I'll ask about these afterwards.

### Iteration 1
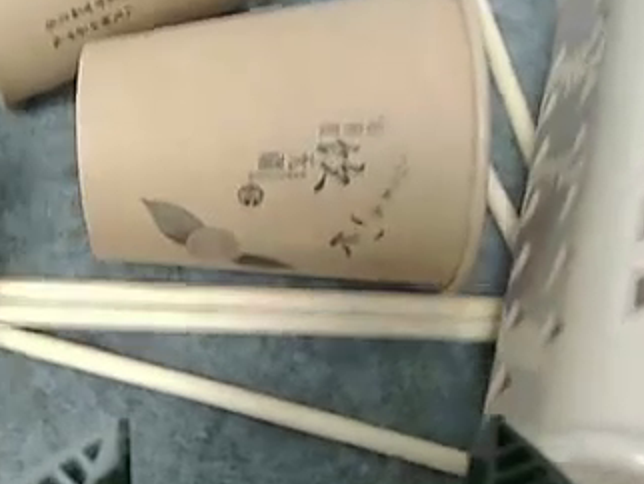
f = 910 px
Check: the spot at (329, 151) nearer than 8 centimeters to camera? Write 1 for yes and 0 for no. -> 0
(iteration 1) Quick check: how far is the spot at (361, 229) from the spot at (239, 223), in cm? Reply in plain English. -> Taking depth into account, the spot at (361, 229) and the spot at (239, 223) are 2.4 centimeters apart.
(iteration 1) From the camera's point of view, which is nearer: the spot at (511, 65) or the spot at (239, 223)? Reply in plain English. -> Of the spot at (511, 65) and the spot at (239, 223), the shallower in depth is the spot at (239, 223).

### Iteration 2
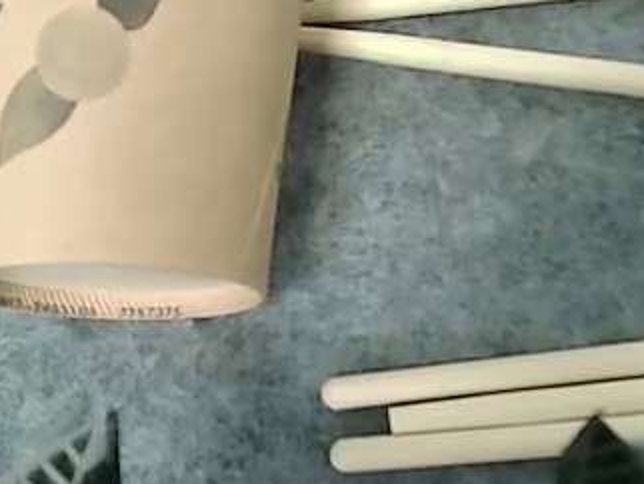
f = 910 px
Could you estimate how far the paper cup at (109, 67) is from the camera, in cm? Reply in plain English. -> The paper cup at (109, 67) is at a depth of 11.5 centimeters.
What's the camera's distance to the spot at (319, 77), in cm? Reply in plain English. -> The distance from the camera to the spot at (319, 77) is 16.0 centimeters.
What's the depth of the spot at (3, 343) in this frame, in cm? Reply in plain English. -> The distance between the lens and the spot at (3, 343) is 15.2 centimeters.

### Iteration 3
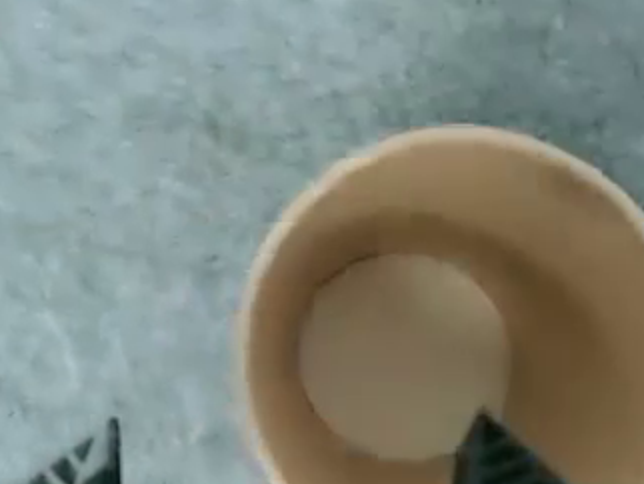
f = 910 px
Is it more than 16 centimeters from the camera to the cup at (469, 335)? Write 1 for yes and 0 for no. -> 1
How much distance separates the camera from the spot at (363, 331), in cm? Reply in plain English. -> From the viewpoint of this photo, the spot at (363, 331) is 21.0 centimeters away.

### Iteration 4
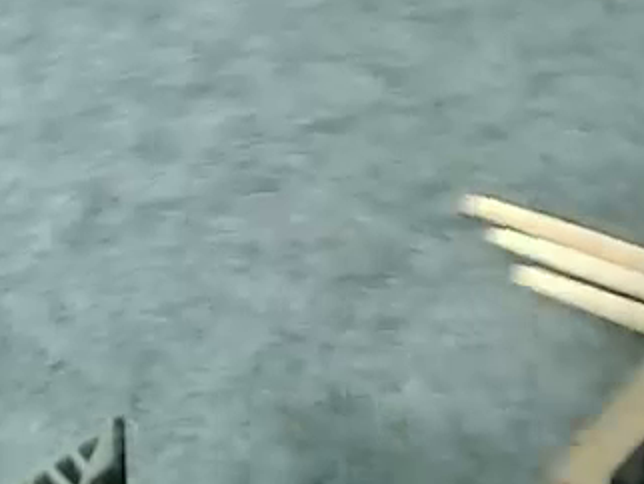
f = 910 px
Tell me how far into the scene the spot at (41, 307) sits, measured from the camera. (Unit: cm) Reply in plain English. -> The spot at (41, 307) sits 18.6 centimeters from the camera.

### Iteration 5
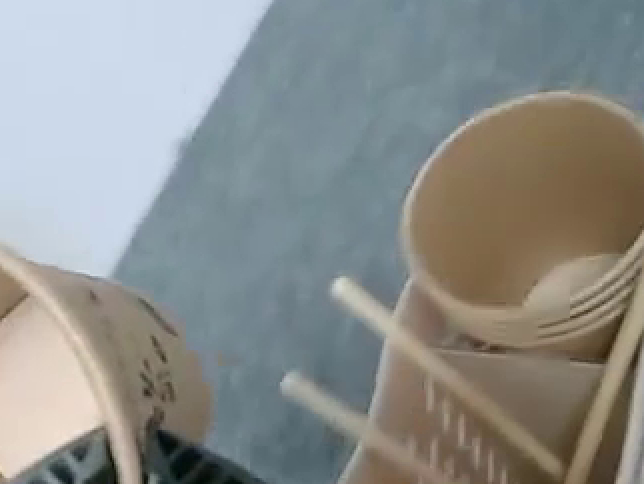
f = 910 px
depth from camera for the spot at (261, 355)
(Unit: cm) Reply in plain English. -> From where the picture was taken, the spot at (261, 355) is about 44.5 centimeters away.

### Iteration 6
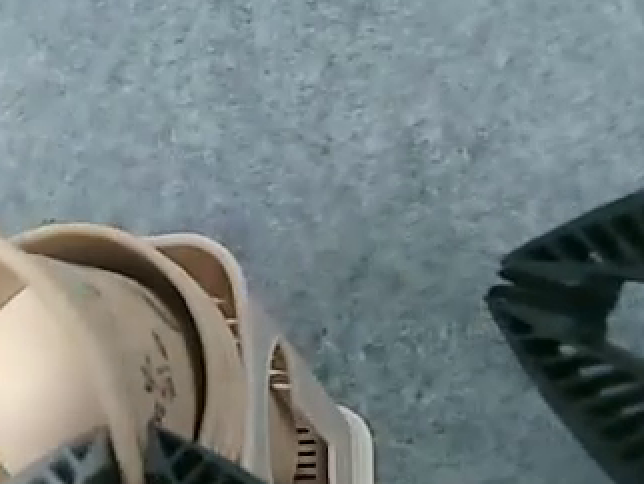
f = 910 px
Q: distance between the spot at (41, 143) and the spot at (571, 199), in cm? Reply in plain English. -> The spot at (41, 143) and the spot at (571, 199) sit about 20.3 centimeters from each other.
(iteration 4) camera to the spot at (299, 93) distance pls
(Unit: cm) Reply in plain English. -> The spot at (299, 93) sits 20.8 centimeters from the camera.
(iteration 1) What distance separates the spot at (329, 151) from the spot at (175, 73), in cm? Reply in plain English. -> The Euclidean distance from the spot at (329, 151) to the spot at (175, 73) measures 3.4 centimeters.
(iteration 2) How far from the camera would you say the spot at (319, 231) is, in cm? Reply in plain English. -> Seen from the camera, the spot at (319, 231) lies at a depth of 15.3 centimeters.
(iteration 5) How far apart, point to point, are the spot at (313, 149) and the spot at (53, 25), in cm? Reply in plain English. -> The real-world distance between the spot at (313, 149) and the spot at (53, 25) is approximately 18.3 centimeters.
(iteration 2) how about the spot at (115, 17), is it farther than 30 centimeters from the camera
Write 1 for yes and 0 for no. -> 0
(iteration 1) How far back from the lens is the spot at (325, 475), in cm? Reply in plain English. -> The z-distance from the camera to the spot at (325, 475) is 19.2 centimeters.
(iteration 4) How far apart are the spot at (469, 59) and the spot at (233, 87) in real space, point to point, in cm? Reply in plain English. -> Measured point to point, the spot at (469, 59) and the spot at (233, 87) are 5.3 centimeters apart.
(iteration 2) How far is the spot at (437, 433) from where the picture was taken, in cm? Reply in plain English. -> The depth at the spot at (437, 433) is 14.1 centimeters.
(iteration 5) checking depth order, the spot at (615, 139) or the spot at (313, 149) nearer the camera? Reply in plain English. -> Of the spot at (615, 139) and the spot at (313, 149), the shallower in depth is the spot at (615, 139).
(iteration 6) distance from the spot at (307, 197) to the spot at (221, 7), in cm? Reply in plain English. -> Between the spot at (307, 197) and the spot at (221, 7), the distance is 9.1 centimeters.
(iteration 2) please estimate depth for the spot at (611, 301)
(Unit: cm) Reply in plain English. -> The camera is separated from the spot at (611, 301) by 14.8 centimeters.
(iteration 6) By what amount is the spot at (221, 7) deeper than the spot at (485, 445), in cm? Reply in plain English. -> How much farther the spot at (221, 7) is than the spot at (485, 445) from the camera: 6.5 centimeters.
